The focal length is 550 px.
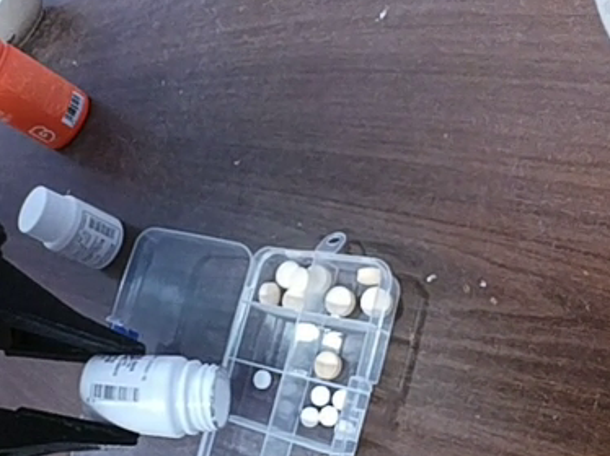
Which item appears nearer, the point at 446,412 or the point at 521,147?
the point at 446,412

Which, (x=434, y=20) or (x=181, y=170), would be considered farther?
(x=181, y=170)

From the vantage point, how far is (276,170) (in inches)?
11.03

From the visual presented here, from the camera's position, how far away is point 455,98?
24.1 centimetres

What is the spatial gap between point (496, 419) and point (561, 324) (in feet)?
0.135

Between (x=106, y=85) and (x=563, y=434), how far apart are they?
391mm

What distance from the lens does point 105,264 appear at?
1.056ft

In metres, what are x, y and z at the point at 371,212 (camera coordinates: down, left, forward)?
(-0.007, -0.029, 0.241)

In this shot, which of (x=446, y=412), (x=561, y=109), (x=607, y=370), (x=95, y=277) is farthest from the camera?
(x=95, y=277)

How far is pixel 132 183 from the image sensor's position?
341 mm

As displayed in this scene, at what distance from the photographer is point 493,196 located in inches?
8.45

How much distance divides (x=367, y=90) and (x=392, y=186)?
58 mm

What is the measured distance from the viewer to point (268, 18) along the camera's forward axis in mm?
333

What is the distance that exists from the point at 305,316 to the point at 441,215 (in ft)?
0.233

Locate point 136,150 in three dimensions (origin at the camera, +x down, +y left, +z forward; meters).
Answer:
(-0.052, 0.111, 0.352)

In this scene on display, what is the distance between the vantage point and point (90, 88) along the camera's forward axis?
42.4cm

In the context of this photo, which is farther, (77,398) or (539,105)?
(77,398)

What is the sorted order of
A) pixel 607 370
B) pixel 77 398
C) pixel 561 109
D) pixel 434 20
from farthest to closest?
pixel 77 398 > pixel 434 20 > pixel 561 109 > pixel 607 370

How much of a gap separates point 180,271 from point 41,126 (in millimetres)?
193

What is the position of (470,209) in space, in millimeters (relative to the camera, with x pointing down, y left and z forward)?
(-8, -67, 218)

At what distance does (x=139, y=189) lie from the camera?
1.097 feet

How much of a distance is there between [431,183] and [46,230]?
0.205 m

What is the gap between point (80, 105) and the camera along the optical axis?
1.317ft
